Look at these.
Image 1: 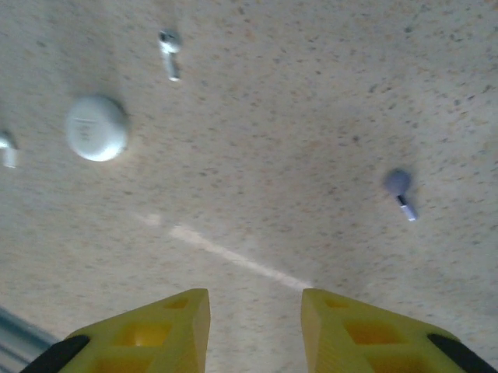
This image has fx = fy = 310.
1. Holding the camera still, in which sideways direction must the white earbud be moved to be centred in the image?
right
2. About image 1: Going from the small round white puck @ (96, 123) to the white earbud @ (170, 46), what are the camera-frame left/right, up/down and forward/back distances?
right 5.9 centimetres, up 4.8 centimetres and back 1.9 centimetres
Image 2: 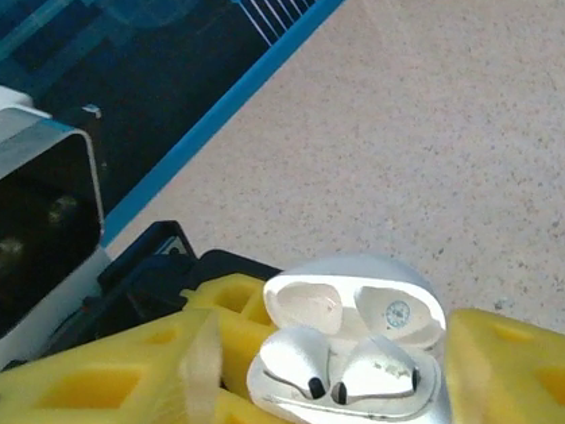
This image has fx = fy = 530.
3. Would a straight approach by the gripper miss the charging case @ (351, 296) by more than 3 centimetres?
no
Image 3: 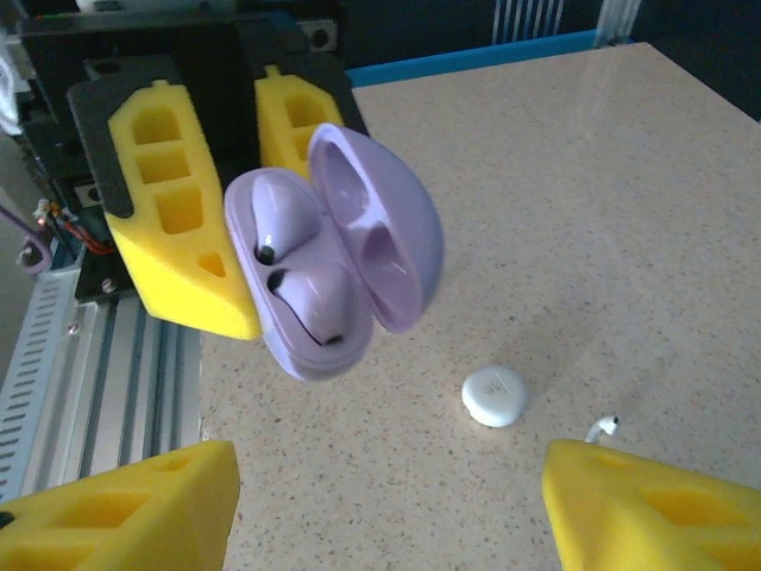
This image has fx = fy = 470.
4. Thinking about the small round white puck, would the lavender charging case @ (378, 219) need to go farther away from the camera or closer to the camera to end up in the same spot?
farther
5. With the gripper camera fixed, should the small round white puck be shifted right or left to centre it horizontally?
left
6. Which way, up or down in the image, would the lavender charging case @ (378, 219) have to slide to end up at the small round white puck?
down
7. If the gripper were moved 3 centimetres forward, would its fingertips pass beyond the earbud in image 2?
yes
